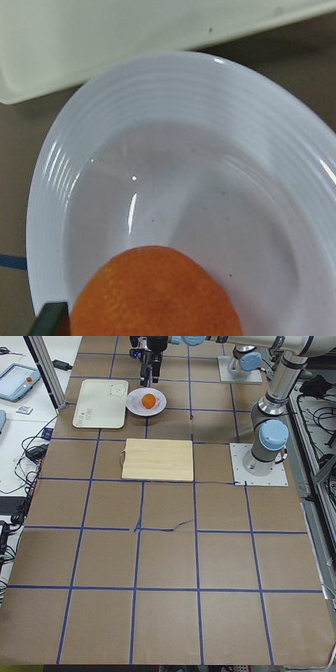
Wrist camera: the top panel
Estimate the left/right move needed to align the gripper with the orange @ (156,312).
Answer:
Left 1.9 centimeters.
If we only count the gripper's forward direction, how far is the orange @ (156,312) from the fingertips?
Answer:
2.3 centimeters.
